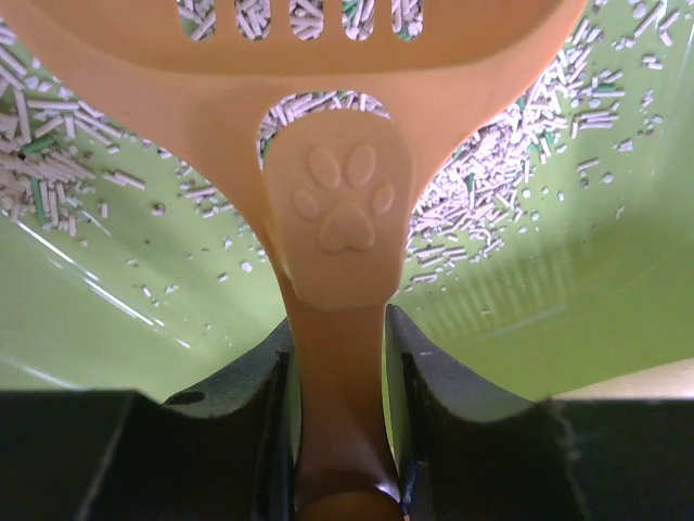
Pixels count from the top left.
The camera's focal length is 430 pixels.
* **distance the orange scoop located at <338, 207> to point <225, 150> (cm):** 2.5
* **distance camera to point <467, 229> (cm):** 19.8
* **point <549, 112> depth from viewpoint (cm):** 15.6
